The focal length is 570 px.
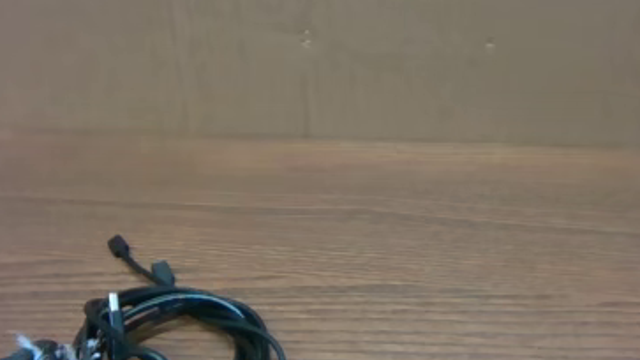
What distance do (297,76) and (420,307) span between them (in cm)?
32.8

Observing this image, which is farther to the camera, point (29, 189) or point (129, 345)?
point (29, 189)

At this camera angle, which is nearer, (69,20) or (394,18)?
(394,18)

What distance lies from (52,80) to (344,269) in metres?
0.468

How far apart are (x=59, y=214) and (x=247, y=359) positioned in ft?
0.939

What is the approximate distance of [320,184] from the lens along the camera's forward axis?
55.6cm

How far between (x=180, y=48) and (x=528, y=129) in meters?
0.391

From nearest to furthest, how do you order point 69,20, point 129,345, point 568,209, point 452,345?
point 129,345 < point 452,345 < point 568,209 < point 69,20

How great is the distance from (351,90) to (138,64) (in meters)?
0.248

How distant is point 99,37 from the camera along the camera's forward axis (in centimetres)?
66.2

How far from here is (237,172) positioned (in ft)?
1.942

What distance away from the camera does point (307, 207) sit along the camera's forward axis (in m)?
0.518

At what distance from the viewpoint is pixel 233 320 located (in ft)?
1.217

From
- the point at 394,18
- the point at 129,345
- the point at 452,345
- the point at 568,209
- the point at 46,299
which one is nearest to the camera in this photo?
the point at 129,345

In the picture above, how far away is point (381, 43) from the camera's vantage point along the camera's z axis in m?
0.593

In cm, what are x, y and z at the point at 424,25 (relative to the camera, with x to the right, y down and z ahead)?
(10.7, -15.8, 57.5)

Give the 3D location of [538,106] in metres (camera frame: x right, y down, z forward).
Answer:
(0.230, -0.077, 0.583)

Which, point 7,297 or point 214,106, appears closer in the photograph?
point 7,297

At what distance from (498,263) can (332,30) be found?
30.7cm

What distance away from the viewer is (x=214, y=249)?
46.8 centimetres

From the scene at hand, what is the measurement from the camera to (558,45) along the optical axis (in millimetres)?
553

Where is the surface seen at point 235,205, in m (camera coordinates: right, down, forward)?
(-0.076, 0.023, 0.531)

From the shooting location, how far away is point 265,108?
0.654 m
